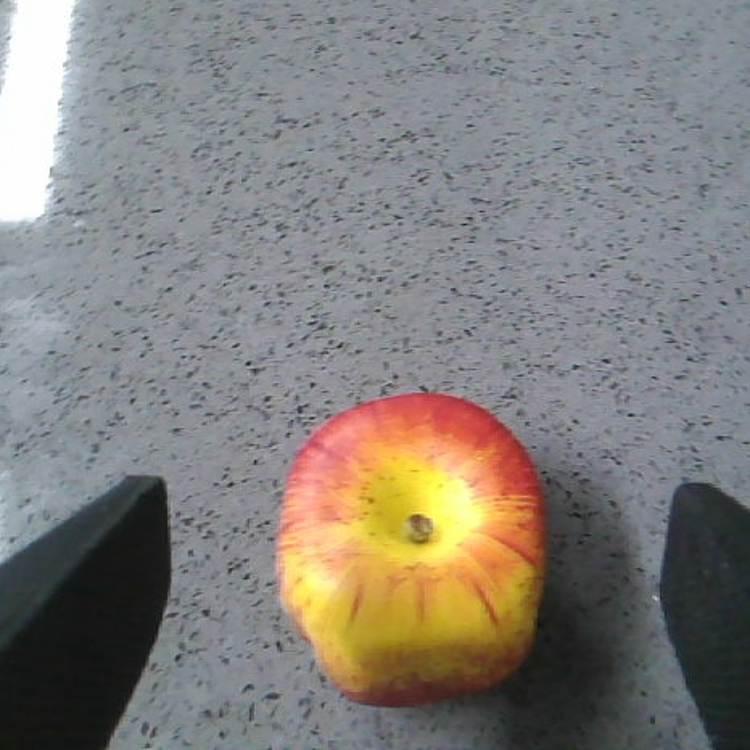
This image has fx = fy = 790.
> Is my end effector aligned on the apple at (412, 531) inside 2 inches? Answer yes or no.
yes
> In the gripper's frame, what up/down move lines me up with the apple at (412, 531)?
down 1.2 inches
